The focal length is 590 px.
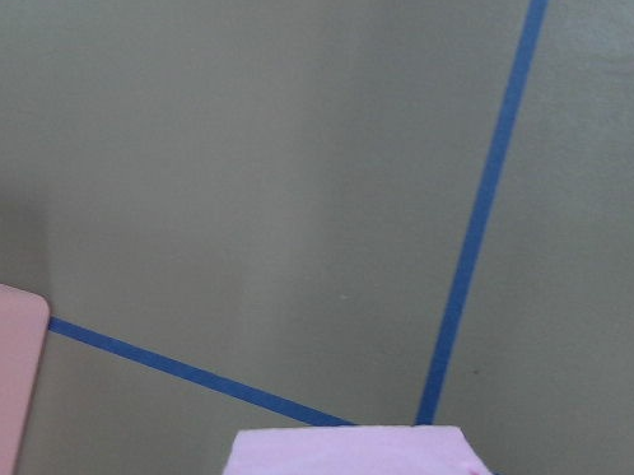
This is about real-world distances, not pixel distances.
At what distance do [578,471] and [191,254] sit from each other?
0.289 m

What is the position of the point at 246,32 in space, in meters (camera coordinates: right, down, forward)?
(-0.051, -0.148, 0.427)

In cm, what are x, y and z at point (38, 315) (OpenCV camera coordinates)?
(-20.5, 5.7, 42.8)

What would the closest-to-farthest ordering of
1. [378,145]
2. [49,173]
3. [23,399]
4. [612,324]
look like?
[612,324], [378,145], [23,399], [49,173]

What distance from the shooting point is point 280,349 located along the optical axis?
1.319ft

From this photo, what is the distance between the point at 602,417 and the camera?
351 millimetres

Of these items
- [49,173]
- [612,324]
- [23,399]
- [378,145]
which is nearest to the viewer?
[612,324]

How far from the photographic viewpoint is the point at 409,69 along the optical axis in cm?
39.5

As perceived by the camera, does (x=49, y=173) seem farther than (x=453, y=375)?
Yes

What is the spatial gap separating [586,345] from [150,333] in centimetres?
29.2

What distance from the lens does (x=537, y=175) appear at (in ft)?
1.214

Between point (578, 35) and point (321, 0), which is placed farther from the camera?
point (321, 0)

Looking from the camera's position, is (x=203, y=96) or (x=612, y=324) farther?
(x=203, y=96)

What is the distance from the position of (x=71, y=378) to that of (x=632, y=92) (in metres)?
0.430

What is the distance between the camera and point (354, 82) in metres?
0.404

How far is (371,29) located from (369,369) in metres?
0.229

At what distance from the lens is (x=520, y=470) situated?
1.181 feet

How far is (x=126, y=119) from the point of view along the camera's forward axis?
1.467 ft

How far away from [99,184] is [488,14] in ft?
0.993

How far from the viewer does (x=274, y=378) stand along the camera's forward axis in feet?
1.314

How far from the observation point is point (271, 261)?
16.11 inches

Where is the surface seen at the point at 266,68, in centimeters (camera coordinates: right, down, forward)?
(-3.6, -12.1, 42.1)

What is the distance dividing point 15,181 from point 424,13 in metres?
0.339
